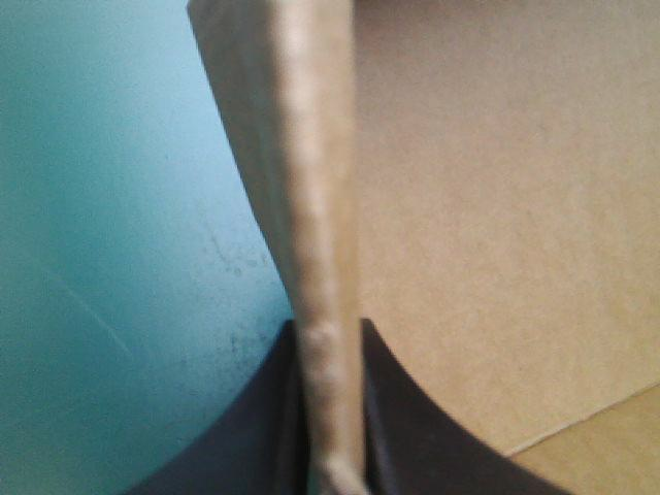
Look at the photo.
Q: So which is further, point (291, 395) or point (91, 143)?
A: Point (91, 143).
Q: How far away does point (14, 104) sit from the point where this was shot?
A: About 358 millimetres.
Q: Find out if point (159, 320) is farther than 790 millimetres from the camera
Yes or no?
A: No.
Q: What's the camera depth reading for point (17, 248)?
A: About 328 millimetres.
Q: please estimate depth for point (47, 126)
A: About 356 millimetres.
